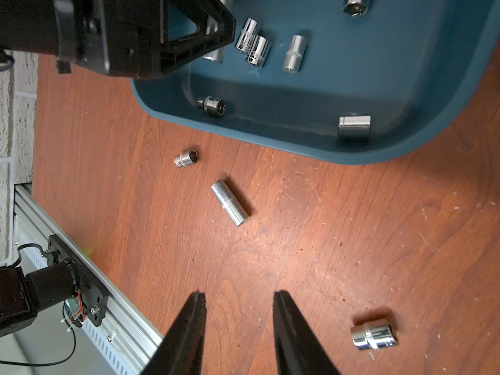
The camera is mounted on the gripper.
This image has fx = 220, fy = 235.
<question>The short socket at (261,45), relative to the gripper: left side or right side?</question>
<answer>right</answer>
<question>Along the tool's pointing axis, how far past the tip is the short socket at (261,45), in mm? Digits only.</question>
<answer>159</answer>
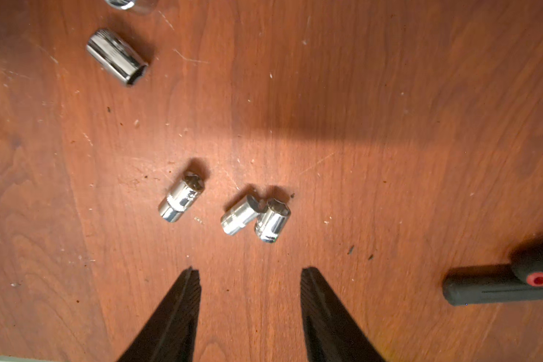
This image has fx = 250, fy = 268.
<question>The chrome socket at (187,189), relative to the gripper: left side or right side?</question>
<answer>left</answer>
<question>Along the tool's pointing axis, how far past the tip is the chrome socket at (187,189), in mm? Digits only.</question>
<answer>54</answer>
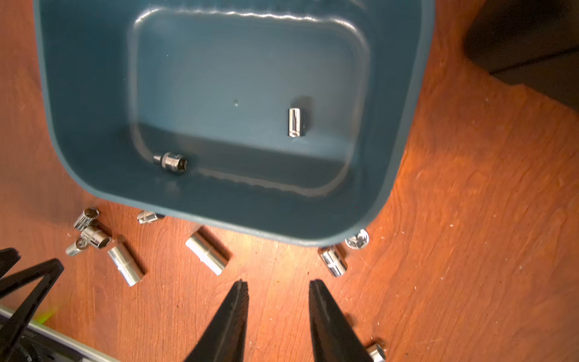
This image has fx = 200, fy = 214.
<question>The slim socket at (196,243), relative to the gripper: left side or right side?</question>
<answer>left</answer>
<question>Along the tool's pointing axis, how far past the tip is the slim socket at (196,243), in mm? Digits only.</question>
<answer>96</answer>
